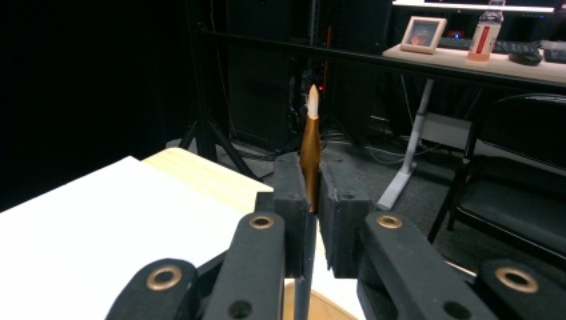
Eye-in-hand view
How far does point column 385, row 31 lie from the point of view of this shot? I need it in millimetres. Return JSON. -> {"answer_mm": 1406}
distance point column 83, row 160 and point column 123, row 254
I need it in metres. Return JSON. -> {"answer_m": 1.097}
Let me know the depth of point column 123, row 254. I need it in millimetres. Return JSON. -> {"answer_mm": 373}
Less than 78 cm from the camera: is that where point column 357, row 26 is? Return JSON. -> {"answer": false}
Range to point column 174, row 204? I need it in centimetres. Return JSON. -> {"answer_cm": 46.0}
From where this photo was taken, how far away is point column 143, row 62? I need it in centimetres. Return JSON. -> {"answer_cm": 139.4}
